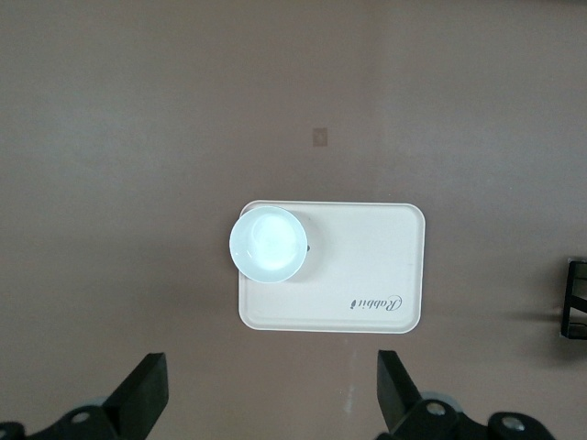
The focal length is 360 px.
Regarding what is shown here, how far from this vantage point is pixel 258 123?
23.06 inches

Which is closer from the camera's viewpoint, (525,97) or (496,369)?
(525,97)

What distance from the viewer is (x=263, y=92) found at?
0.58 m

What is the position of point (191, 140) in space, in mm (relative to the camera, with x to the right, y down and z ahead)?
(-175, -139, 591)

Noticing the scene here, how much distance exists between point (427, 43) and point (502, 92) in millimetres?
144

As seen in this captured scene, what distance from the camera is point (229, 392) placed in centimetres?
62.5

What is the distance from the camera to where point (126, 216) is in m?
0.60

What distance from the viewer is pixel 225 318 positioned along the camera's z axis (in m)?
0.61

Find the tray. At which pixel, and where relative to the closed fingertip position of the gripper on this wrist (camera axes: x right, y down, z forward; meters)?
(367, 274), offset (0.130, 0.023, 0.436)

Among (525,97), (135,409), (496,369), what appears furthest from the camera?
(496,369)

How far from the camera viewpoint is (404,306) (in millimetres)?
602

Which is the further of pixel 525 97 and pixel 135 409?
pixel 525 97

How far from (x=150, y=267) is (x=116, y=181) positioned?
156 millimetres

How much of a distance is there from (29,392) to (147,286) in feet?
0.97

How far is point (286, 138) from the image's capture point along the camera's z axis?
58.7 cm

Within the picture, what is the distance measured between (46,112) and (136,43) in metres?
0.19

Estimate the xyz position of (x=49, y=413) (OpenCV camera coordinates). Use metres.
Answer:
(-0.446, 0.343, 0.637)

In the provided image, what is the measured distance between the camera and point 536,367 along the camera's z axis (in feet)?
1.99
